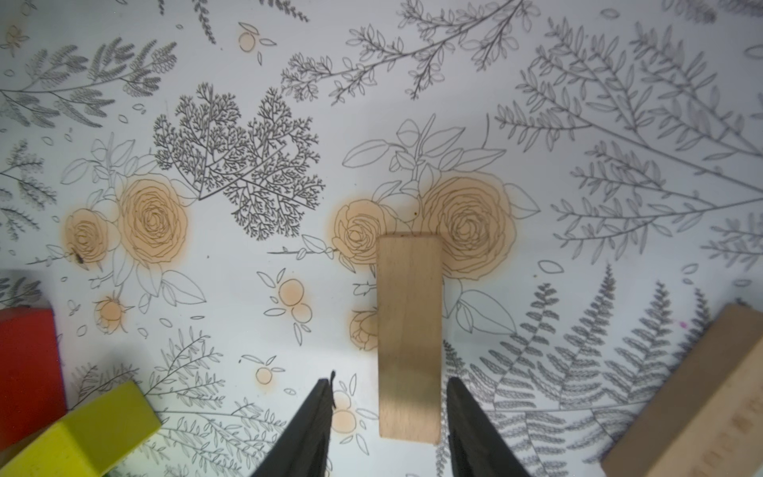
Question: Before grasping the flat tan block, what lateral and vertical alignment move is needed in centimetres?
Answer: It needs 0.8 cm right and 1.4 cm up.

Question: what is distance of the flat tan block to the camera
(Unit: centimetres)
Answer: About 10.2 cm.

